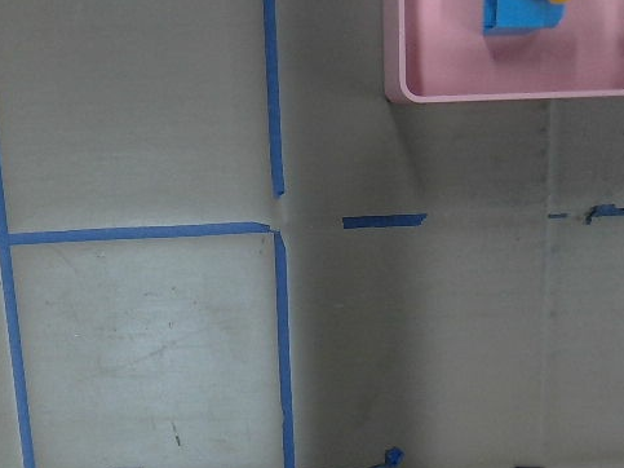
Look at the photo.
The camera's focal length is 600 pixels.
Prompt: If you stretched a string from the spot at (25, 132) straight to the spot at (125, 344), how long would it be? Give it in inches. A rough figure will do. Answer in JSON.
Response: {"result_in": 8}

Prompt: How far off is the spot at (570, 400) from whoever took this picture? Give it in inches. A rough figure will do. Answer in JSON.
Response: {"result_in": 22}

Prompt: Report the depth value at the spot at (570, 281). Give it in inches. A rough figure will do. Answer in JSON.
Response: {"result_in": 22}

